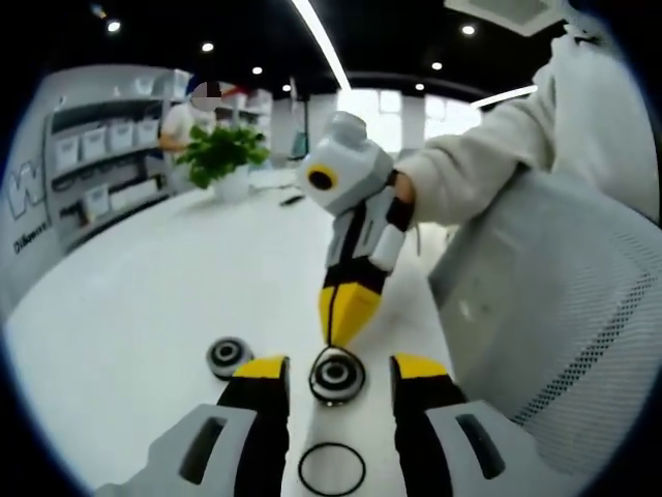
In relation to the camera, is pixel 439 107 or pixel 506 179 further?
pixel 439 107

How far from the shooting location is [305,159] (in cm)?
17.9

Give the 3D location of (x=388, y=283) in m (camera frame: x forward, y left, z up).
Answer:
(0.283, -0.068, -0.039)

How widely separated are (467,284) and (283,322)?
22.1 cm

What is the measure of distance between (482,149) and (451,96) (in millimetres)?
5834

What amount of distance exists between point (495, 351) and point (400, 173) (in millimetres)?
203

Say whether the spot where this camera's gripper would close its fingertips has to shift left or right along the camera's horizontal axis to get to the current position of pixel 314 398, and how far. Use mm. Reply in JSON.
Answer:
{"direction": "left", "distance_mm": 20}

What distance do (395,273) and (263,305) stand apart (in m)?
0.183

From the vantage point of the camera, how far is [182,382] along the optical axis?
0.442ft

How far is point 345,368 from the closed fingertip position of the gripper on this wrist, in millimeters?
44

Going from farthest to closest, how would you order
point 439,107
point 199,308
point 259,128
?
point 439,107 → point 259,128 → point 199,308

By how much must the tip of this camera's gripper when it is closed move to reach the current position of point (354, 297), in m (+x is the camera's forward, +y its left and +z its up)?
(0.033, -0.009, 0.028)

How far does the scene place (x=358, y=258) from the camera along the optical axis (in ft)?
0.537

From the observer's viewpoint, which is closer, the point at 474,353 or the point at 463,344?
the point at 474,353

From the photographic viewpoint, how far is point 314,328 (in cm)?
21.2

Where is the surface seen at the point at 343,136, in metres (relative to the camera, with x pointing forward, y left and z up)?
(0.167, -0.006, 0.099)

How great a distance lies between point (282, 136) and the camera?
180.15 inches

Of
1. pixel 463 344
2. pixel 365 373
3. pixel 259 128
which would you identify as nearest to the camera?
pixel 365 373

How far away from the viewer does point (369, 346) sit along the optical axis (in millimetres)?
191

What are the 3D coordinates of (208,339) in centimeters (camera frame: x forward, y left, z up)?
(18.7, 13.2, -8.8)

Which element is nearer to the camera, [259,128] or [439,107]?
[259,128]

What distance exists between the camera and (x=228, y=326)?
207 mm

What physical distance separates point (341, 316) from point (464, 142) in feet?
0.747

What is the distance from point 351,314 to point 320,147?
13.4 cm

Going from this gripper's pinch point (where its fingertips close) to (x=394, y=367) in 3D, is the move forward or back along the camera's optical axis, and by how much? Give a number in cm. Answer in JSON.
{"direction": "back", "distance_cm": 2.1}

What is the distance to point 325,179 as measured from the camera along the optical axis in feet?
0.596

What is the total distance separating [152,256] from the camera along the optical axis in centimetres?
34.9
